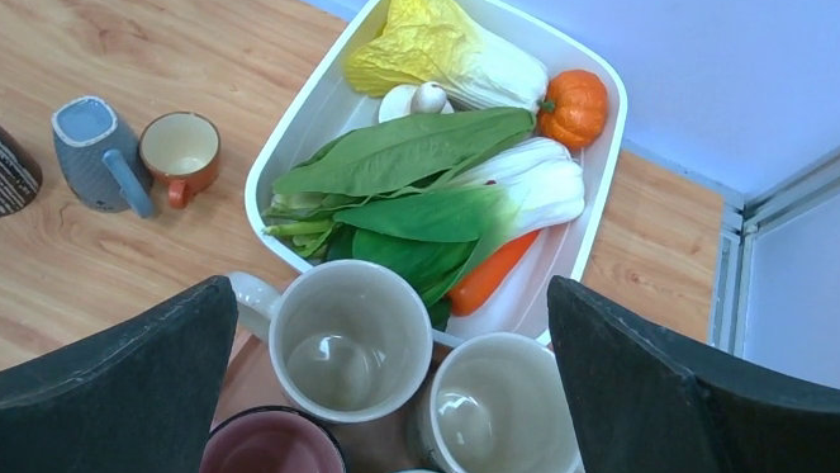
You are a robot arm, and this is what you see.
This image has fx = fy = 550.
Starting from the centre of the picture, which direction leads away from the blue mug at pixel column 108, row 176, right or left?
right
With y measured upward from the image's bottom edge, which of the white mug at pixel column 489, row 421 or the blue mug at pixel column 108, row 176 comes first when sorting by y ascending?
the white mug
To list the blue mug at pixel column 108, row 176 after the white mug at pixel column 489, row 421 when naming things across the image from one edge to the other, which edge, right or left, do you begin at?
right
